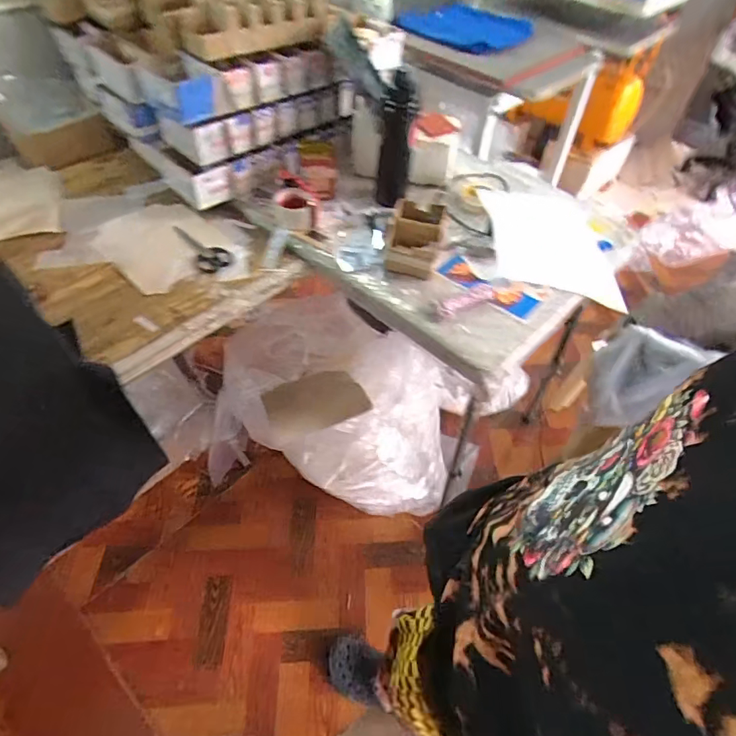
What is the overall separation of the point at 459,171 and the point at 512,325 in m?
0.515

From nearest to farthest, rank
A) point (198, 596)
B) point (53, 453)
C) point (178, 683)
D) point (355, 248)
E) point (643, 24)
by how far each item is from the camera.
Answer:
point (53, 453)
point (355, 248)
point (178, 683)
point (198, 596)
point (643, 24)

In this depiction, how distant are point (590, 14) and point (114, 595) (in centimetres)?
226.1

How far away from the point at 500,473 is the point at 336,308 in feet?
2.388

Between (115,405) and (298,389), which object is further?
(298,389)

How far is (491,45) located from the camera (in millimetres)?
1458

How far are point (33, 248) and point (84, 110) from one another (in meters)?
0.443

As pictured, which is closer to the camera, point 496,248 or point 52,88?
point 496,248

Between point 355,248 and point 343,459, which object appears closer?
point 355,248

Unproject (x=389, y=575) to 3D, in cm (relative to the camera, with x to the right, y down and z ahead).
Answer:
(5.9, 55.6, 129.2)

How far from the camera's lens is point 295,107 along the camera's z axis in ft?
3.563

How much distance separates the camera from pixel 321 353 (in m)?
1.337

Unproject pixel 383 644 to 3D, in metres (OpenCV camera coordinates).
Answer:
(0.038, 0.672, 1.174)

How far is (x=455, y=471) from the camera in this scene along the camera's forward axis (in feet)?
3.937

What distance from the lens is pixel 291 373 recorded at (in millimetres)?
1277

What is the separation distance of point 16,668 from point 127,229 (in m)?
1.062

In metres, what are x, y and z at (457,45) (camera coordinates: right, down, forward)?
(0.267, -0.954, 1.429)

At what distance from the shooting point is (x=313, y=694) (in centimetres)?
113.3

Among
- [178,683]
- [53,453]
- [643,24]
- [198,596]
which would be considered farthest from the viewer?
[643,24]

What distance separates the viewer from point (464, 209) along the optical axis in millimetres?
1103

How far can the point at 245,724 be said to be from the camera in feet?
3.613

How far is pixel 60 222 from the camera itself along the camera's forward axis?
1.111 m

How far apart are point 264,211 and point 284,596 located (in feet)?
3.144
